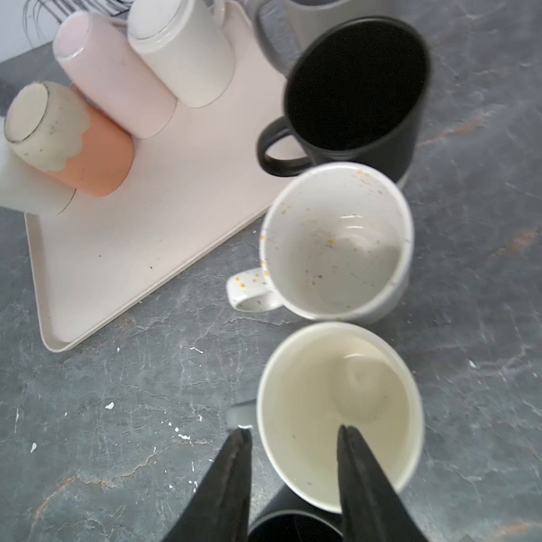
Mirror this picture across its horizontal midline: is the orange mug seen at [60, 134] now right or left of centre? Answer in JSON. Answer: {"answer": "left"}
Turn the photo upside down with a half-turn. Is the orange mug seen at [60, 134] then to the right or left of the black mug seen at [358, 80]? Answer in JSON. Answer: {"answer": "right"}
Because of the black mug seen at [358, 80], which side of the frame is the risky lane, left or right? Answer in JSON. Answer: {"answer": "right"}
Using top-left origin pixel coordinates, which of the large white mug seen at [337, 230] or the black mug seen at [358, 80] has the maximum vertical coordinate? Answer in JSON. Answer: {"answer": "the large white mug"}
